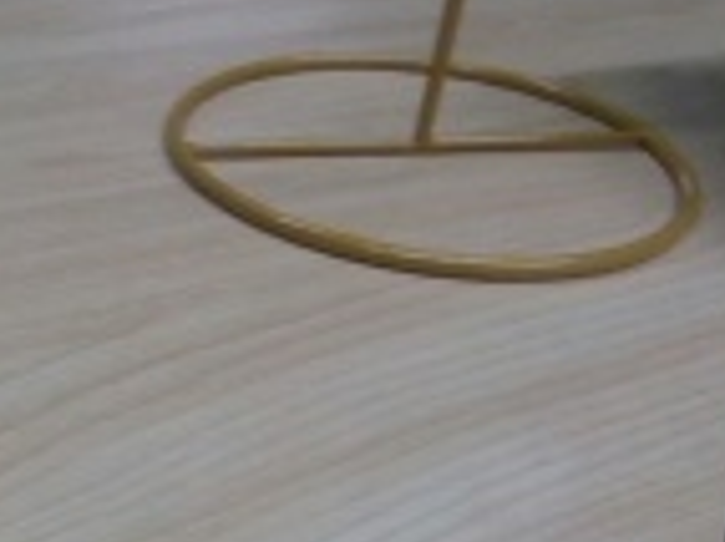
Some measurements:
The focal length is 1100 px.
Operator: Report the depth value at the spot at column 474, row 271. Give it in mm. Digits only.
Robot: 297
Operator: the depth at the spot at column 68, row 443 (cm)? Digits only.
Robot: 21.2
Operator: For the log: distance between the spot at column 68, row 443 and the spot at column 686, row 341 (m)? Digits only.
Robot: 0.152
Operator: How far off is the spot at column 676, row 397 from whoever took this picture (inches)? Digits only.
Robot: 10.4
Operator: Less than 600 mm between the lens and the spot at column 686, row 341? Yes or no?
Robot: yes
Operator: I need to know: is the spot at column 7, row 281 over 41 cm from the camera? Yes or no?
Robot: no
